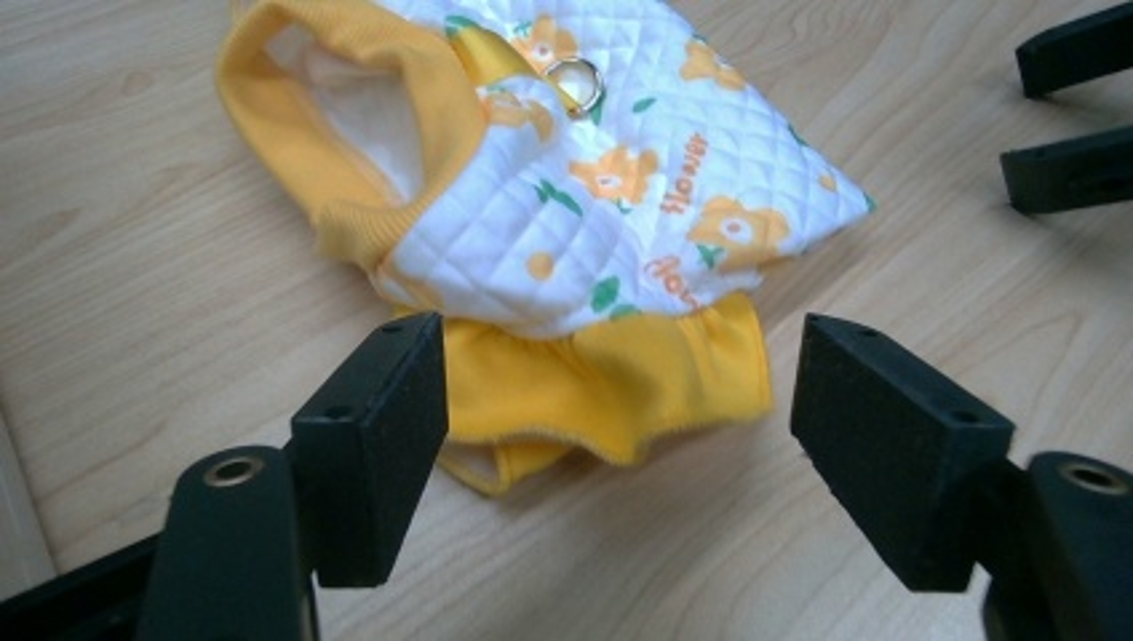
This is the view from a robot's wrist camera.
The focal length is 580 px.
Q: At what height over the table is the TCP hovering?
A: 5 centimeters
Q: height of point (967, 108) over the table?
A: 0 centimeters
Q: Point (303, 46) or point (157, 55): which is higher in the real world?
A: Point (303, 46)
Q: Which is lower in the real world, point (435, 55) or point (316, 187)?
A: Point (316, 187)
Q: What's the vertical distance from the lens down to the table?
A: 15 centimeters
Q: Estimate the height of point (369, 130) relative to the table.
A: 2 centimeters
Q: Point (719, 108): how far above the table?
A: 3 centimeters
